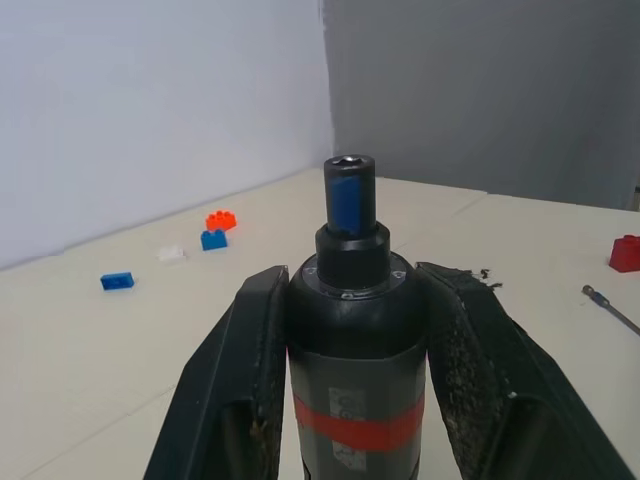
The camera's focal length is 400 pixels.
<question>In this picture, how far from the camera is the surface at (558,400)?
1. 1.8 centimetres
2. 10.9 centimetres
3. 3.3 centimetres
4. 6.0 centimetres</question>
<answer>4</answer>
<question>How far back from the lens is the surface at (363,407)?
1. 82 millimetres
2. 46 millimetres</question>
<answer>1</answer>
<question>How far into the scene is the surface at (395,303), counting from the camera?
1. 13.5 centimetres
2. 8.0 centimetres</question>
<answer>2</answer>
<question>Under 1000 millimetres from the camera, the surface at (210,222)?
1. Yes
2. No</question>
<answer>1</answer>
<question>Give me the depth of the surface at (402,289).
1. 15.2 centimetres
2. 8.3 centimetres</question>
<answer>2</answer>
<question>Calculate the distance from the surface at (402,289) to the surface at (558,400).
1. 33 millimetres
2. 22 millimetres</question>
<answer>1</answer>
